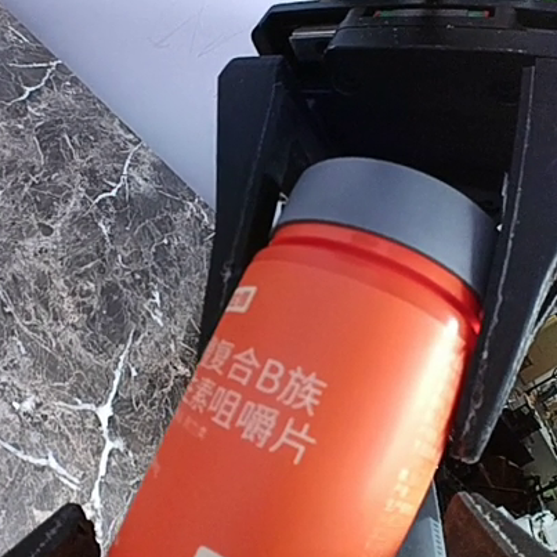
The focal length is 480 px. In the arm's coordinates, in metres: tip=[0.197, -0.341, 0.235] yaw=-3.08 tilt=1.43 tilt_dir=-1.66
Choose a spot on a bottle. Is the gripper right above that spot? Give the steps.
Bottle: pixel (317, 415)
Spot straight below the gripper: (274, 529)
Error right in the picture ≈ -0.026 m (measured in the arm's xy plane; from this camera angle, the point appears right of the landing spot)
Error up in the picture ≈ 0.002 m
Picture right, in the arm's axes = (cos(yaw), sin(yaw)) = (cos(-3.08), sin(-3.08)) = (-0.998, -0.062)
Picture up, in the arm's axes = (-sin(yaw), cos(yaw)) = (0.062, -0.998)
Move = error right * picture right + error up * picture up = -0.026 * (-0.998, -0.062) + 0.002 * (0.062, -0.998) = (0.026, 0.000) m
New position = tip + move = (0.197, -0.341) + (0.026, 0.000) = (0.223, -0.341) m
Length of the move = sqrt(0.026^2 + 0.000^2) = 0.026 m
Lined up (within 0.02 m)? 0.026 >= 0.02, so no
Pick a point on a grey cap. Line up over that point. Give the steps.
Grey cap: pixel (386, 208)
Spot straight below the gripper: (274, 529)
Error right in the picture ≈ -0.033 m (measured in the arm's xy plane; from this camera angle, the point appears right of the landing spot)
Error up in the picture ≈ 0.026 m
Picture right, in the arm's axes = (cos(yaw), sin(yaw)) = (cos(-3.08), sin(-3.08)) = (-0.998, -0.062)
Picture up, in the arm's axes = (-sin(yaw), cos(yaw)) = (0.062, -0.998)
Move = error right * picture right + error up * picture up = -0.033 * (-0.998, -0.062) + 0.026 * (0.062, -0.998) = (0.035, -0.024) m
New position = tip + move = (0.197, -0.341) + (0.035, -0.024) = (0.232, -0.365) m
Length of the move = sqrt(0.035^2 + (-0.024)^2) = 0.042 m
Lined up before the move (within 0.02 m)? 0.042 >= 0.02, so no
